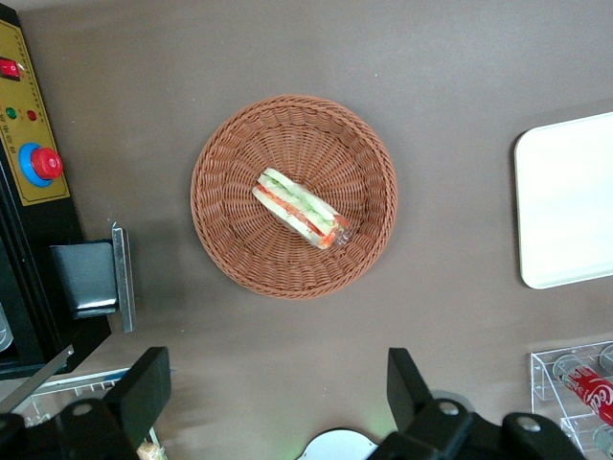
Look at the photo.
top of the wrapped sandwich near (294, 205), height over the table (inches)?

5.1 inches.

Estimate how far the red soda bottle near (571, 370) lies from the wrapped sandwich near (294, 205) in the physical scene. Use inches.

22.8 inches.

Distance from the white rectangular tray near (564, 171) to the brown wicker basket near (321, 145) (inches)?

15.1 inches.

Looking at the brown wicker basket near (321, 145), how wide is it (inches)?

11.5 inches.

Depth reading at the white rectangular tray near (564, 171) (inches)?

22.7 inches.

